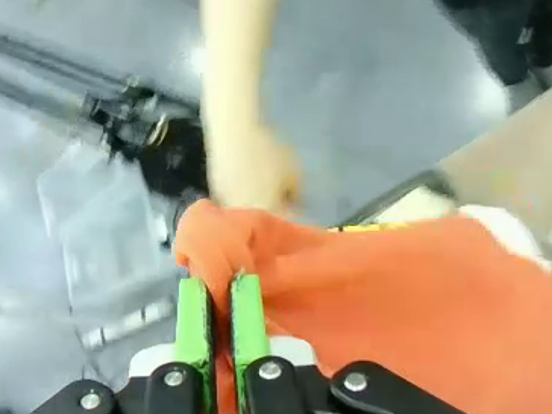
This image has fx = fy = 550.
farther of the surface at 428,87 and the surface at 11,293 - The surface at 11,293
depth order the surface at 34,82 vs the surface at 507,5 - farther - The surface at 34,82
depth at the surface at 249,297 - 14 cm
the surface at 31,364 camera depth - 247 cm
lens-to-surface at 46,182 distance - 243 cm
Euclidean distance the surface at 34,82 to the surface at 11,293 - 119 cm
